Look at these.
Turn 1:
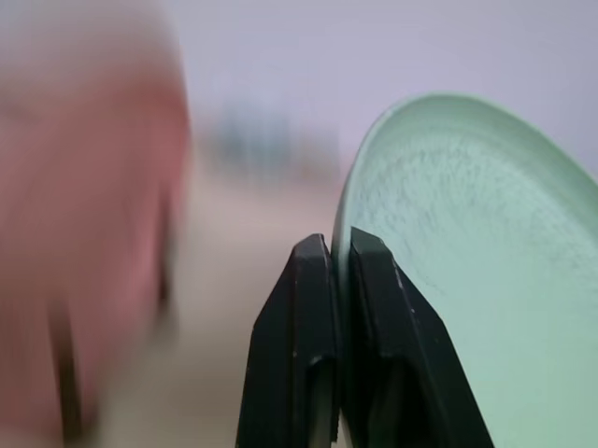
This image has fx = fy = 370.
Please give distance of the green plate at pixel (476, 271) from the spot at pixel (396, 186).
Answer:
4.7 centimetres
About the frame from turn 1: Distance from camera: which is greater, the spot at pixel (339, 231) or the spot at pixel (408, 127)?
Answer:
The spot at pixel (408, 127)
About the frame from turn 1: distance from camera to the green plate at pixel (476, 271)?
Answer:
14.2 centimetres
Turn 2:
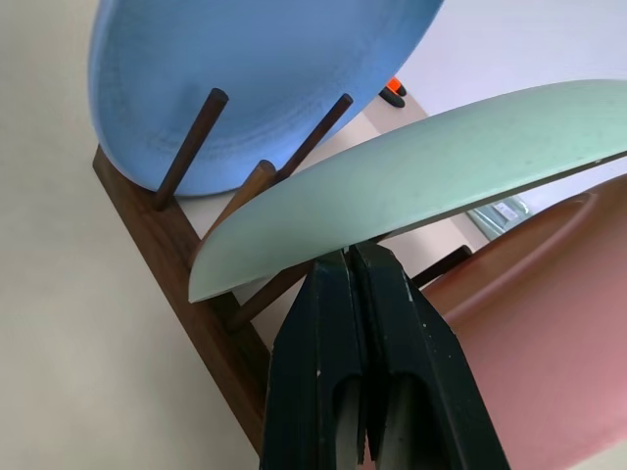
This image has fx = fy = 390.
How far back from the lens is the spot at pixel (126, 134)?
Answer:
17.2 centimetres
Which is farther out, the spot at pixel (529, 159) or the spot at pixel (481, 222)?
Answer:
The spot at pixel (481, 222)
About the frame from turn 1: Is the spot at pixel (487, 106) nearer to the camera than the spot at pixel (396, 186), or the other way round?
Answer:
The spot at pixel (396, 186)
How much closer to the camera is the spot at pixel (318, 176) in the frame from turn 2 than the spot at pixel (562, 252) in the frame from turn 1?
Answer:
7.9 centimetres
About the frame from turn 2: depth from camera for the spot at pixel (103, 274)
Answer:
18.7 centimetres
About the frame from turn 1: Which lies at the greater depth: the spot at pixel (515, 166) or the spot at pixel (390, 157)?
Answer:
The spot at pixel (515, 166)
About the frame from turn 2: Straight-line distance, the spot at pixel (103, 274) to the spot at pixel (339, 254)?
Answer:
14.8 centimetres
